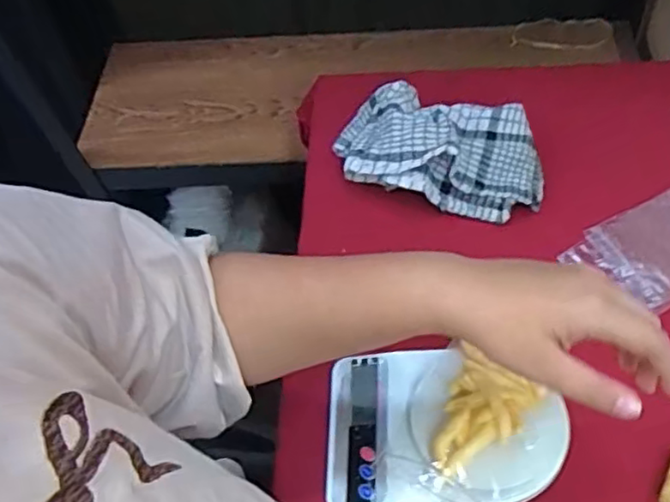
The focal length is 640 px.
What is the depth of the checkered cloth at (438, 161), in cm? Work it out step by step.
Edge pixels: (334, 141), (543, 184)
Real span ≈ 21.1 cm
Span in pixels = √((543 − 334)² + (184 − 141)²) = 213 px
Depth = focal length × real span ÷ span in pixels = 640 × 21.1 ÷ 213 = 63.4 cm
